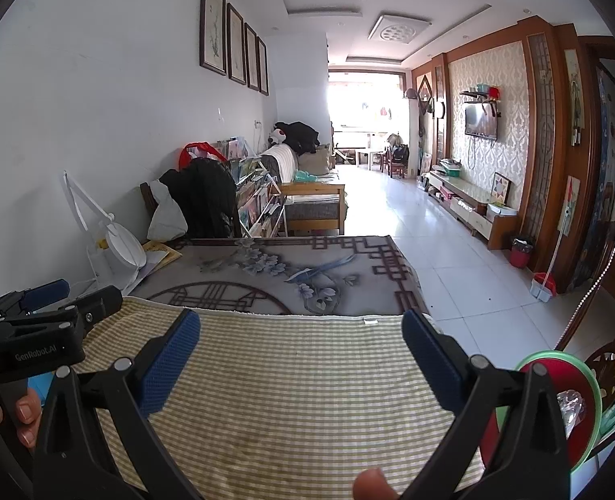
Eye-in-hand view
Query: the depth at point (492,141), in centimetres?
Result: Point (492,141) lies at roughly 213.5 centimetres from the camera.
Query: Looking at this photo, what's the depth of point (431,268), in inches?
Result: From the viewpoint of this photo, point (431,268) is 73.0 inches away.
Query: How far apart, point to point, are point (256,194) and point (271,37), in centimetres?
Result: Straight-line distance, point (256,194) to point (271,37): 256.1 centimetres.
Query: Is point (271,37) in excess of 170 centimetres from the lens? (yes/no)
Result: yes
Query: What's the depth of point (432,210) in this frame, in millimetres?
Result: Along the camera's viewing axis, point (432,210) is 3000 millimetres out.
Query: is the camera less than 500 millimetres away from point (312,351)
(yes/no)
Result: yes
